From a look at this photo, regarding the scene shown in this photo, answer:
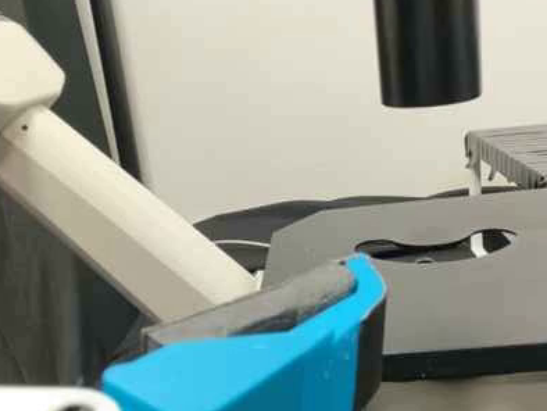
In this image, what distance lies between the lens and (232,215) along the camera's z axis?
107.2 cm

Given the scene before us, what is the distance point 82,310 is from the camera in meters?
1.139

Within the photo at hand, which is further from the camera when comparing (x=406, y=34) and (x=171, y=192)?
(x=171, y=192)

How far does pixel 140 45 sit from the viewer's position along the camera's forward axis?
1.085 meters

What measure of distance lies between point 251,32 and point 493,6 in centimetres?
40.5

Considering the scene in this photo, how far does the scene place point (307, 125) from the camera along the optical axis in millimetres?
1083

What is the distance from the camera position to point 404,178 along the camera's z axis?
108.2 cm

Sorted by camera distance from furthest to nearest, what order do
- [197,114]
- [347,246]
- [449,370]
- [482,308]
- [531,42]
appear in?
[197,114] > [531,42] > [347,246] > [482,308] > [449,370]

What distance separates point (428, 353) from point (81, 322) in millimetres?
1012

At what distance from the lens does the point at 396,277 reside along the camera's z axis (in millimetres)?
287

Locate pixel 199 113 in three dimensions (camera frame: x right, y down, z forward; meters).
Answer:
(-0.135, -0.169, 1.104)

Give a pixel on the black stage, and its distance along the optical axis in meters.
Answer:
[515,278], 0.268 meters

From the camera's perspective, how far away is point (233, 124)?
1101 millimetres

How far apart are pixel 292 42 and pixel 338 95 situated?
0.121 meters

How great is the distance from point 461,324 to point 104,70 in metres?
0.977

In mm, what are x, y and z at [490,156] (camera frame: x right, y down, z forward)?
(247, -56, 683)

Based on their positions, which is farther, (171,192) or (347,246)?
(171,192)

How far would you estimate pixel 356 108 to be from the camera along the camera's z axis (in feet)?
3.486
